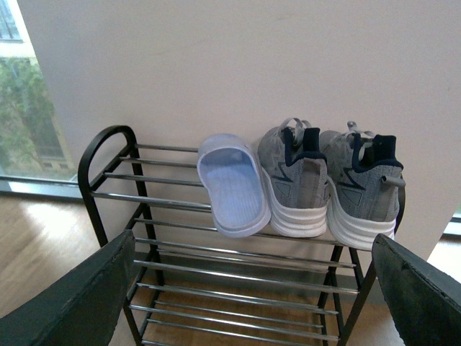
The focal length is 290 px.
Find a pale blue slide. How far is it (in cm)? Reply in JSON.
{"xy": [227, 166], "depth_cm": 50.0}
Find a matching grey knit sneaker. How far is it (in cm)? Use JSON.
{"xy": [293, 163], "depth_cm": 35.2}
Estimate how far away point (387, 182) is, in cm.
30.5
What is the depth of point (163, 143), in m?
0.633
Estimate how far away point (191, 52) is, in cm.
52.4
